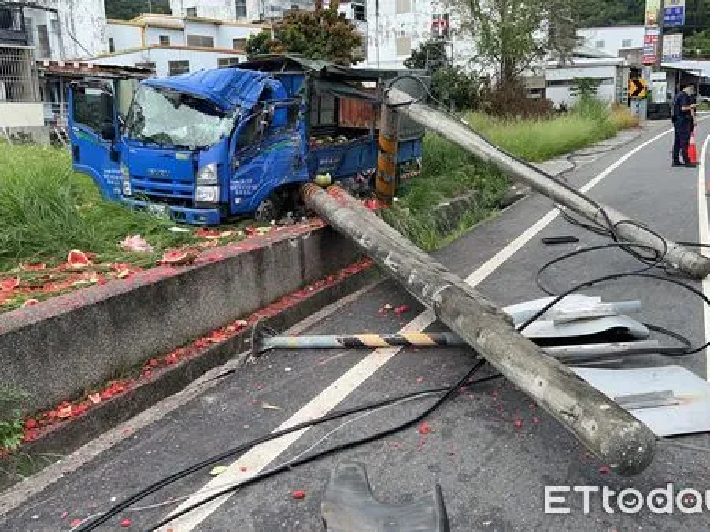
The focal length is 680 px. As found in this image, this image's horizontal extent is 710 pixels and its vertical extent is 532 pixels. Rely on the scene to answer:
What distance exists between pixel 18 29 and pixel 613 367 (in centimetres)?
3254

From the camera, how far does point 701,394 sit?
13.0 ft

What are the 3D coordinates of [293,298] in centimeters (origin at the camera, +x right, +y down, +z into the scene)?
(-58, 31, 646)

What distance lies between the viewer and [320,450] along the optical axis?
365 centimetres

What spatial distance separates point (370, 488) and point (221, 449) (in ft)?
3.25

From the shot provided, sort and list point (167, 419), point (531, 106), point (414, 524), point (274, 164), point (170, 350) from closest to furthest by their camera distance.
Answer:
point (414, 524) → point (167, 419) → point (170, 350) → point (274, 164) → point (531, 106)

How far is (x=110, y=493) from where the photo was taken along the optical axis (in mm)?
3413

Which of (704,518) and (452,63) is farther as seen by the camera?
(452,63)

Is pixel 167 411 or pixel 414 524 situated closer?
pixel 414 524

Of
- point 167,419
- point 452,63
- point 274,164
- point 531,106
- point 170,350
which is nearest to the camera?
point 167,419

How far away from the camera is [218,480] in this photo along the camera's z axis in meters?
3.43

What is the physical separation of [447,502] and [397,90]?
6.48 meters

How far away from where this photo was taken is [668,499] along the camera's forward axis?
10.1 ft

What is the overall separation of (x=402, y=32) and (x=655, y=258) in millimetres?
49808

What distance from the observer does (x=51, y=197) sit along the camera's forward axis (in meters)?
6.20

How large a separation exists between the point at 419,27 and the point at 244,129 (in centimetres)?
4845

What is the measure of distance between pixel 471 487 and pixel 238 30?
48.2m

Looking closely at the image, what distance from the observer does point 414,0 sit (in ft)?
171

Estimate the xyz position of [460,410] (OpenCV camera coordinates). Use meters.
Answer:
(0.63, 0.86, 4.04)

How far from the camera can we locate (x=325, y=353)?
5.07m

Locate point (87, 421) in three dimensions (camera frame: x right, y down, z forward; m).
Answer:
(-1.63, 0.94, 4.13)

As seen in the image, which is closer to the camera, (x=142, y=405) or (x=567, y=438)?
(x=567, y=438)

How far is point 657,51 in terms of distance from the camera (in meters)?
36.5
